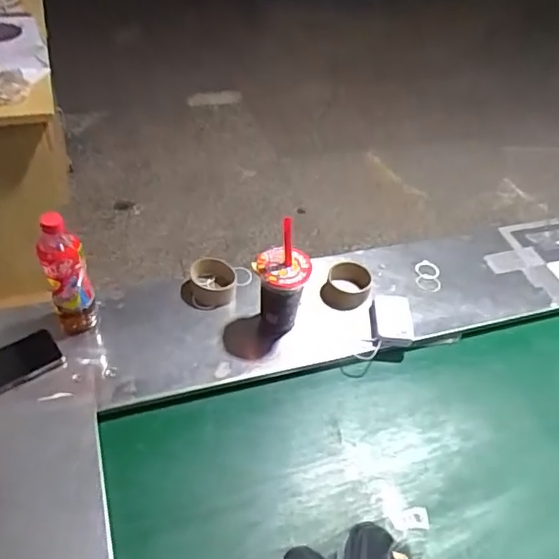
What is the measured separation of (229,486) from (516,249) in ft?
2.526

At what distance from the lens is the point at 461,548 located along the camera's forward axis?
0.737m

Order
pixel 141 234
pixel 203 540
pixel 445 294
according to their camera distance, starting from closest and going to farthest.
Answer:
pixel 203 540 → pixel 445 294 → pixel 141 234

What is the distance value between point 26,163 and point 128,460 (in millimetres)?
990

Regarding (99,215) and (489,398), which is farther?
(99,215)

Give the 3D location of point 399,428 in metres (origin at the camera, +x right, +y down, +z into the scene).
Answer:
(0.189, 0.236, 0.858)

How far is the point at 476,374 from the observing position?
37.39 inches

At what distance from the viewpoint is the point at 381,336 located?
0.929 metres

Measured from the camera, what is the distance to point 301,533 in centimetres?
74.0

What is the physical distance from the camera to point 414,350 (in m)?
0.961

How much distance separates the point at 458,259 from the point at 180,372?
0.600m

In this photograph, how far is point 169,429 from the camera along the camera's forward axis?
82.3 cm

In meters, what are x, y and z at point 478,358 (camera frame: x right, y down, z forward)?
(0.358, 0.143, 0.974)

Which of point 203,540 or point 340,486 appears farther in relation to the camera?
point 340,486

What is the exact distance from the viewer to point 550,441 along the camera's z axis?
877 millimetres

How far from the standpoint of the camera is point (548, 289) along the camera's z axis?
108.0 cm

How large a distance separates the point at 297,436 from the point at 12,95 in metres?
1.085

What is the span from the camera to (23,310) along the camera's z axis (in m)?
0.918

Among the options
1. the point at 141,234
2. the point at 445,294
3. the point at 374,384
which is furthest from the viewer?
the point at 141,234

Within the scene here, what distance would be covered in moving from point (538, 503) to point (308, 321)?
17.80 inches

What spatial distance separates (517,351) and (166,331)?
63.5 cm

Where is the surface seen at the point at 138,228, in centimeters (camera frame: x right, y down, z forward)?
(-55.4, -19.8, 212.9)

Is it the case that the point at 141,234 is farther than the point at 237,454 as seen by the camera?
Yes
